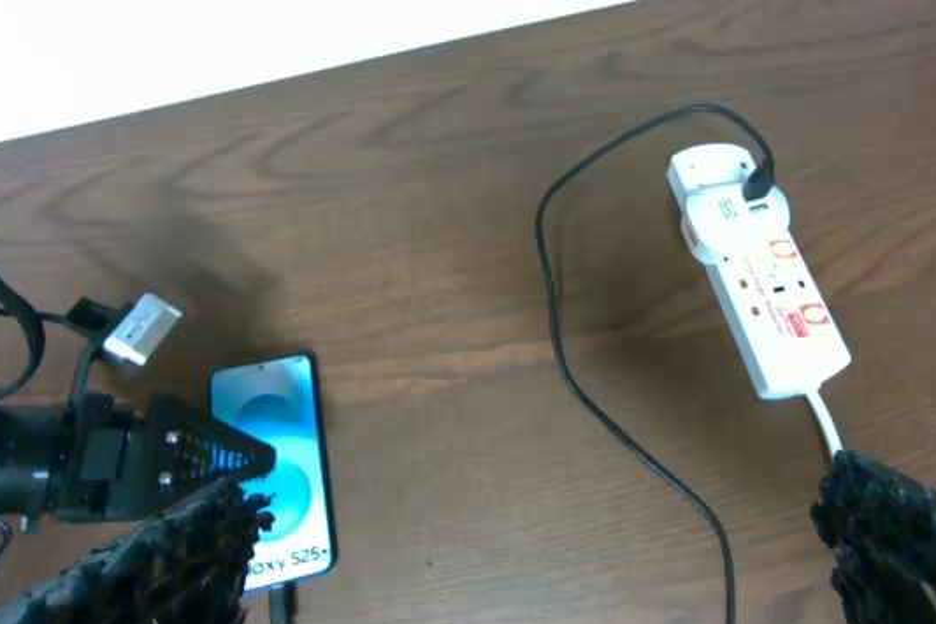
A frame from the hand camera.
Q1. Guess how far the phone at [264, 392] is from the lens.
A1. Approximately 17 inches.

Q2. Sideways, where's the phone compared to the fingertips?
A2. 8 inches to the left.

Q3. Must the end effector translate rightward to align with the white adapter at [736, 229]?
A3. Yes.

Q4. How far is it, along the gripper's heading, from the fingertips to the white adapter?
A4. Approximately 13 inches.

